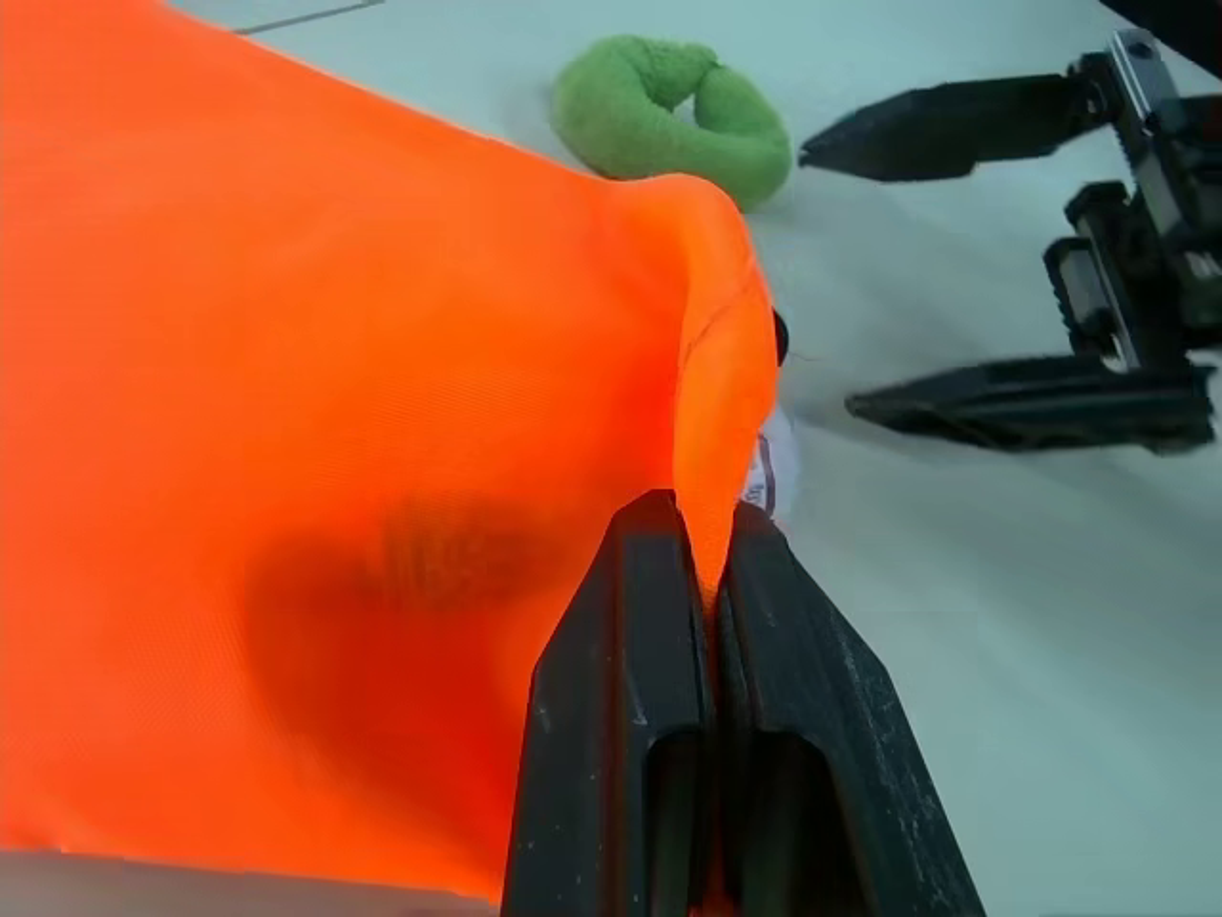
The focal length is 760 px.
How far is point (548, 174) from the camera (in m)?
0.157
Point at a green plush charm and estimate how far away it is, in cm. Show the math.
Pixel: (617, 96)
Opposite edges: (557, 86), (788, 144)
Size in the image = sqrt((788 - 557)**2 + (144 - 86)**2) = 238 px
Real size ~ 7.6 cm
Distance from the camera = focal length * real size / size in the image = 760 * 7.6 / 238 = 24.3 cm
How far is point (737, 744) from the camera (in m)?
0.062
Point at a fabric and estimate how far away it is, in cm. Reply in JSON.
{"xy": [231, 679], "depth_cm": 9.6}
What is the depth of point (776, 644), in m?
0.066
